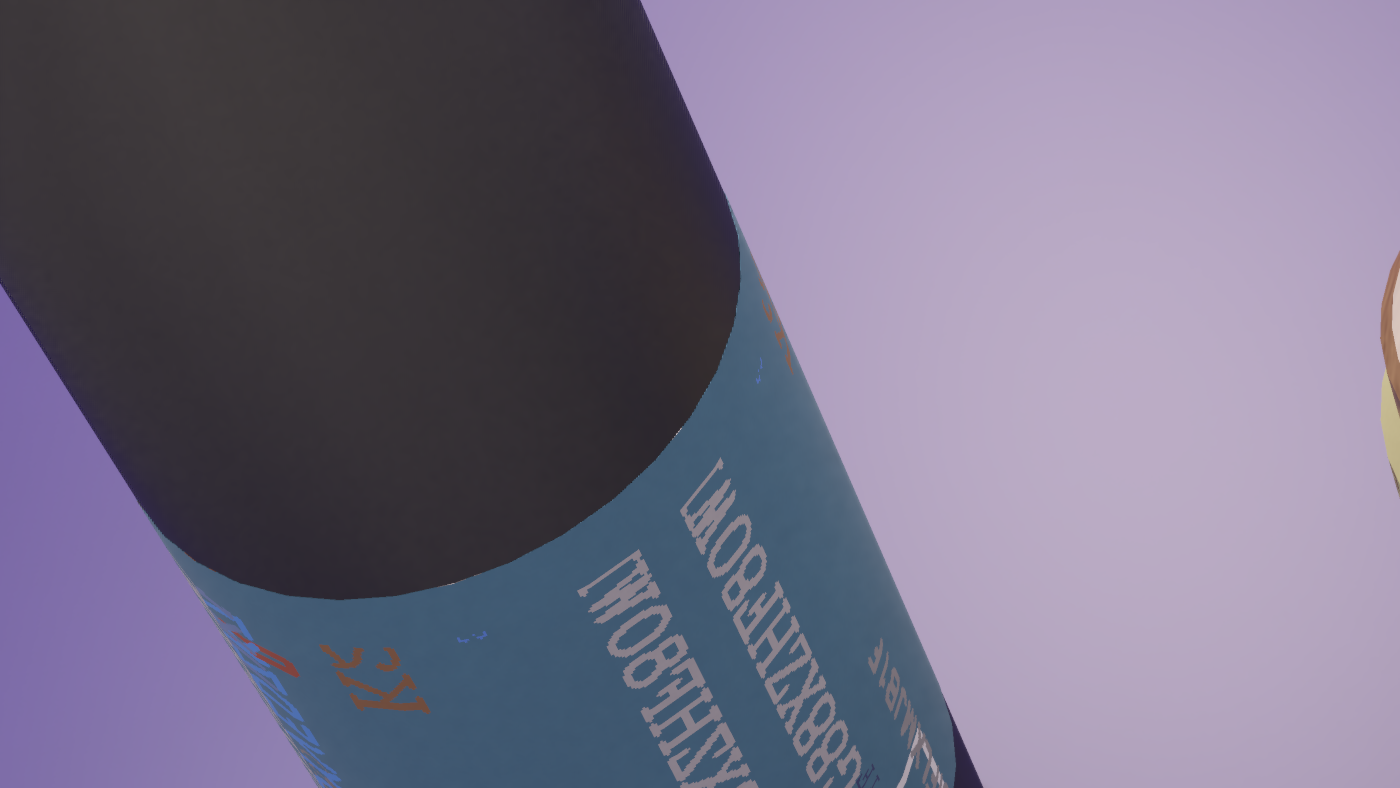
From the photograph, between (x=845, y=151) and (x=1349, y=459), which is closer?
(x=1349, y=459)

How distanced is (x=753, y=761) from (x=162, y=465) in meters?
0.101

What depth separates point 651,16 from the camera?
855 mm

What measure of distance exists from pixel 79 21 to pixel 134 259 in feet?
0.102

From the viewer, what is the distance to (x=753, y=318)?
0.596 m

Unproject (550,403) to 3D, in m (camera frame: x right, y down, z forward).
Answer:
(-0.018, 0.001, 0.559)

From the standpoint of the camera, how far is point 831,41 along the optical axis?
0.837 meters

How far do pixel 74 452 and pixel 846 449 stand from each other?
0.149 meters

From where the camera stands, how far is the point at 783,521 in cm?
60.6

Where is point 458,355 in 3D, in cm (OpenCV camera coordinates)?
(-2.9, -0.5, 54.6)

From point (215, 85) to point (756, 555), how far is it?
12.3 centimetres

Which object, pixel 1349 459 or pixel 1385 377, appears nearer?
pixel 1385 377

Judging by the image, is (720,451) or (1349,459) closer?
(720,451)

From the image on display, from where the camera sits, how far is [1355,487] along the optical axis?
738mm

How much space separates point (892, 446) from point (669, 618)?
0.601 feet

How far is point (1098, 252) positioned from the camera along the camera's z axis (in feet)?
2.577

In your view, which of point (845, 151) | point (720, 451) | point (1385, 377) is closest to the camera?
point (720, 451)

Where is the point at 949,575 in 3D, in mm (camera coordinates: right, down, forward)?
(41, 30, 751)

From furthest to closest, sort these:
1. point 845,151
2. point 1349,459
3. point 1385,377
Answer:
point 845,151
point 1349,459
point 1385,377

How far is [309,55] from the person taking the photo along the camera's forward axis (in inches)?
20.19

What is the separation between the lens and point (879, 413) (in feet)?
2.550

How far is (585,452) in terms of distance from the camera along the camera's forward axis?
56.7 centimetres

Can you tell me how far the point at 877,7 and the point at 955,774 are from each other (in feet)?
0.679
